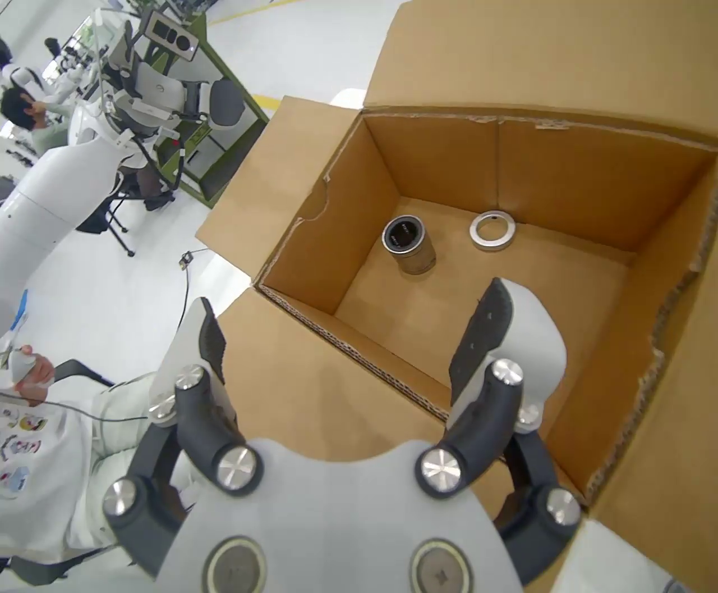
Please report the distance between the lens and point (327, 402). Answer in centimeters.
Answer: 19.2cm
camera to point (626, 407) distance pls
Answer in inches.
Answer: 5.4in
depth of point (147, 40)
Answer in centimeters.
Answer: 30.5cm
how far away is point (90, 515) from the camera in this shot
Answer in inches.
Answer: 21.3in
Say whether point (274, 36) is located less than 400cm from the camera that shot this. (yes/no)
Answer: Yes
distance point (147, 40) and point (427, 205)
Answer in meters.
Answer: 0.423m
